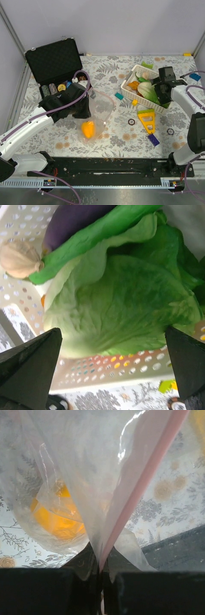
(1) How far away along the pointing direction is the long green vegetable near column 102, row 230 from the gripper fingertips?
a) 7.4 centimetres b) 4.9 centimetres
Solution: a) 7.4 centimetres
(2) tcp to the purple vegetable near column 68, row 222 along the approach axis, how far
a) 4.4 centimetres b) 6.9 centimetres c) 10.7 centimetres d) 16.7 centimetres
Solution: c) 10.7 centimetres
(3) gripper pushed 2.1 centimetres where it points... still short of the lettuce leaf near column 124, row 299?
a) Yes b) No
Solution: b) No
(4) How far must the arm move sideways so the gripper is aligned with the lettuce leaf near column 124, row 299? Answer in cm.
Solution: 0.8 centimetres right
